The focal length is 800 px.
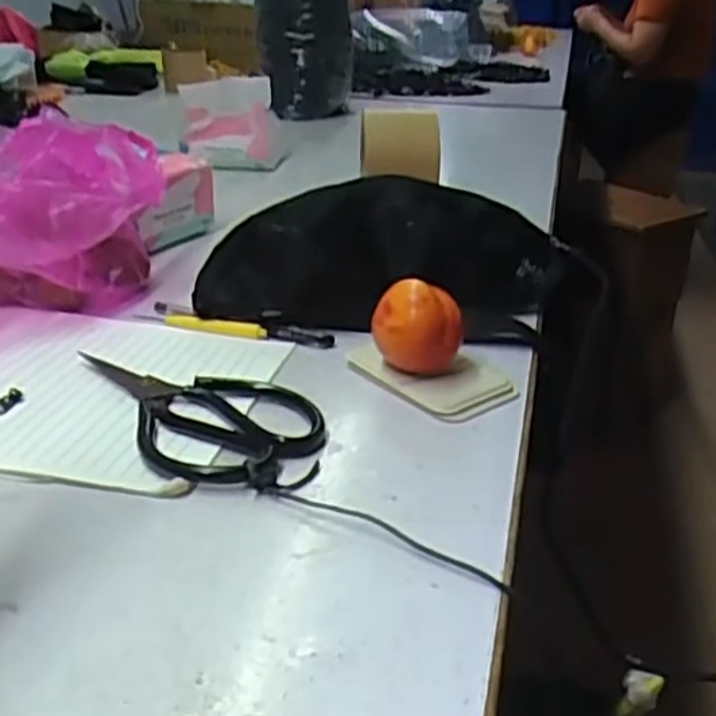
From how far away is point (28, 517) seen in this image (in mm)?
398

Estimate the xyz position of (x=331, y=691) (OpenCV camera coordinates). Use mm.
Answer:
(-10, 126, 302)

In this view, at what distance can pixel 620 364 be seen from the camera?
171.4cm

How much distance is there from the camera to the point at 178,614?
0.340m

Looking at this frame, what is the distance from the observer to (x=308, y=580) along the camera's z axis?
0.358 metres

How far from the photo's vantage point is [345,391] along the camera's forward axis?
20.31 inches

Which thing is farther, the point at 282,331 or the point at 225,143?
the point at 225,143

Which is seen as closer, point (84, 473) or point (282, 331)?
point (84, 473)

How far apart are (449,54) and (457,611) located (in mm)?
1987

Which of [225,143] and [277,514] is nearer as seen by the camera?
[277,514]

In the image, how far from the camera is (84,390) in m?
0.503

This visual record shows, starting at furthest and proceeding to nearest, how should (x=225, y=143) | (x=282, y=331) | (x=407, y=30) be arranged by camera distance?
(x=407, y=30), (x=225, y=143), (x=282, y=331)

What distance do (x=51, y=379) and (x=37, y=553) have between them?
0.538 feet

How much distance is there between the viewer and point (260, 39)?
1402 mm

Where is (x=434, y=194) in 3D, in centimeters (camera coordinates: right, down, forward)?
(5.9, -12.5, 62.0)

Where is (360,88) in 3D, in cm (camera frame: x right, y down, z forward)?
(0.6, -50.3, 151.7)

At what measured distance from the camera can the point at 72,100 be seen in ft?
5.039

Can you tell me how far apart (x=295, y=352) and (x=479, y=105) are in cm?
110.7

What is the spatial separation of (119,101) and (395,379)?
1247mm

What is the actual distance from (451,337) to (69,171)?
0.306 meters

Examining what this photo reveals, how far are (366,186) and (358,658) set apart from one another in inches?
14.94

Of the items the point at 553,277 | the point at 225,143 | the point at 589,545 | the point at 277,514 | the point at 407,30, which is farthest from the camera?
the point at 407,30

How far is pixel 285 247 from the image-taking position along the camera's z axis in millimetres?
590
